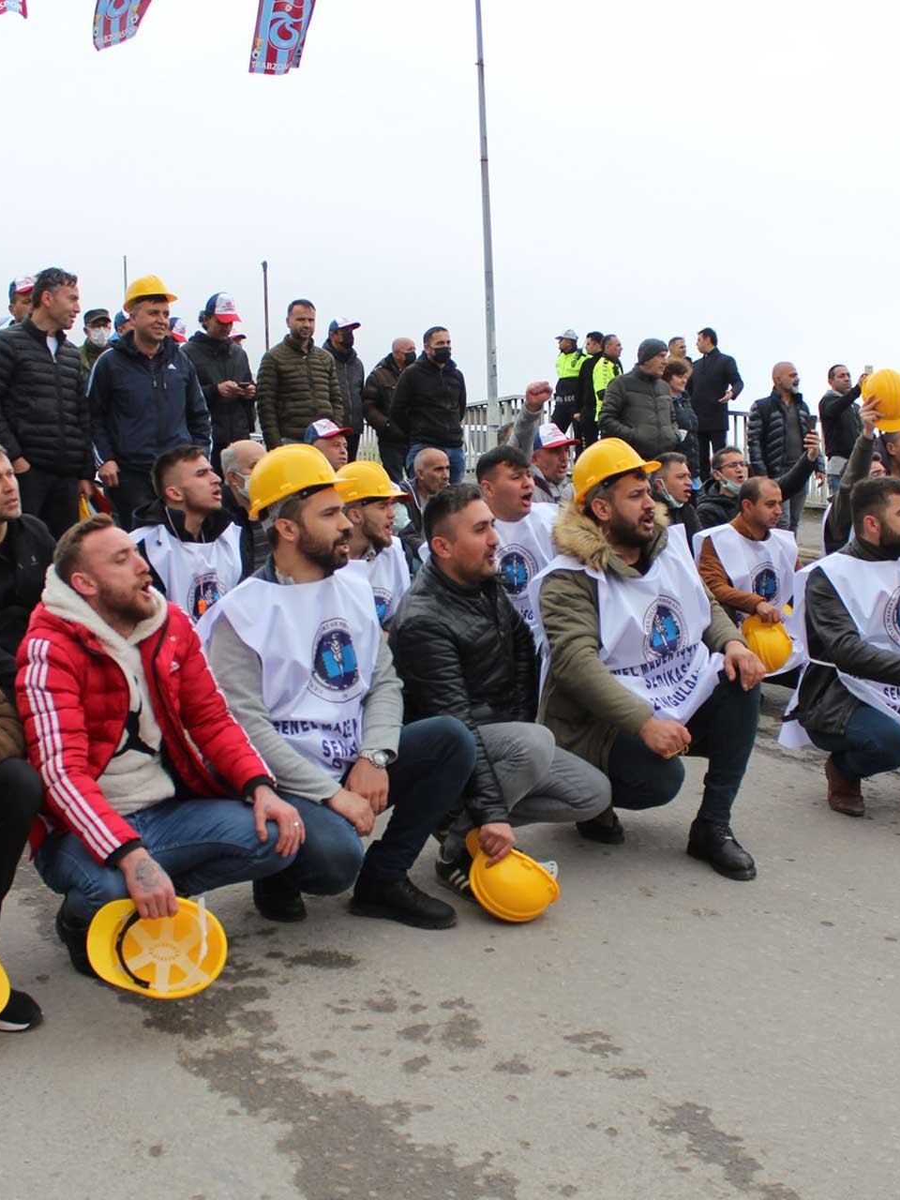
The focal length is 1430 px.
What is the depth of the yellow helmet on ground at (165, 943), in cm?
373.8
